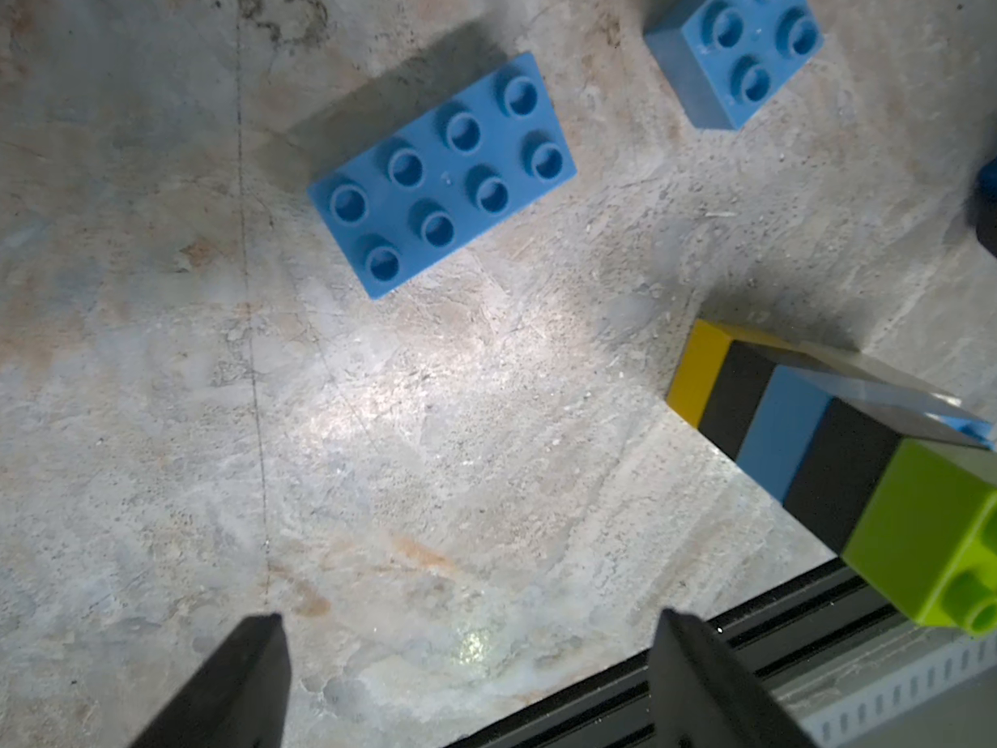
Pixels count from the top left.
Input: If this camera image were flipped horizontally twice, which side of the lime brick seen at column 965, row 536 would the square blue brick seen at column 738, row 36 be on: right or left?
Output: left
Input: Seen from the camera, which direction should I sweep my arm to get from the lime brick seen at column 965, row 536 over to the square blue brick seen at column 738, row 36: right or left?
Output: left
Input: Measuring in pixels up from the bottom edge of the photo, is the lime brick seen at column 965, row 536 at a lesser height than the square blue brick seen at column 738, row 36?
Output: yes
